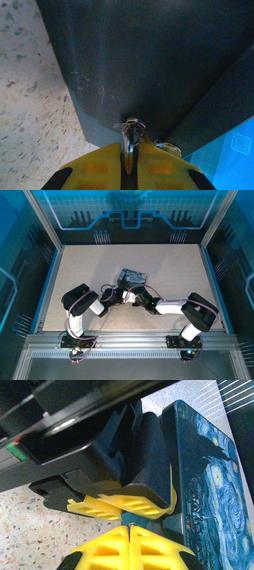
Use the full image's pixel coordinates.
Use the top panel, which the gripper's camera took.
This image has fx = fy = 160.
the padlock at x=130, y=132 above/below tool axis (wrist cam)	1.9 cm up.
